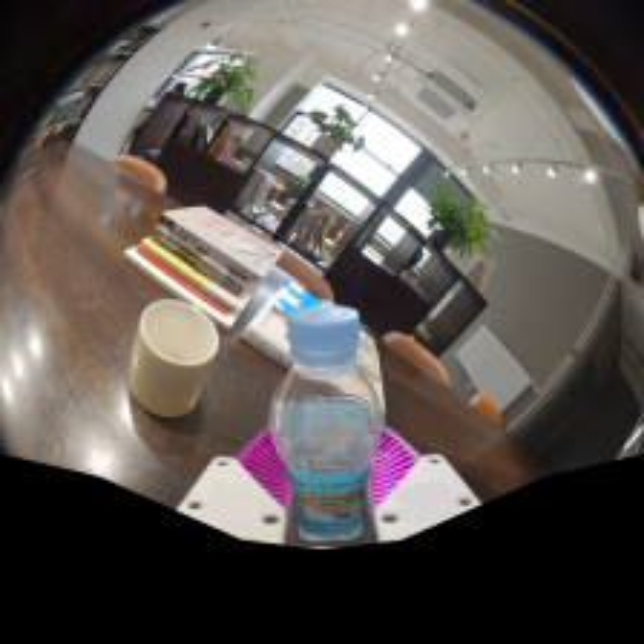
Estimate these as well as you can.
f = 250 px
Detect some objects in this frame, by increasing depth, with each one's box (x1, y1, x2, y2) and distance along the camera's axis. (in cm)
- cream ceramic mug: [129, 299, 218, 417], 23.9 cm
- book: [124, 247, 239, 331], 33.2 cm
- book: [239, 282, 385, 411], 39.1 cm
- book: [158, 207, 282, 290], 41.5 cm
- orange chair: [112, 155, 167, 193], 59.7 cm
- orange chair: [276, 247, 334, 302], 77.0 cm
- orange chair: [382, 331, 451, 385], 88.6 cm
- orange chair: [469, 394, 503, 426], 103.3 cm
- green potted plant: [308, 106, 365, 158], 133.9 cm
- green potted plant: [426, 184, 492, 256], 147.4 cm
- white radiator: [457, 325, 532, 414], 295.2 cm

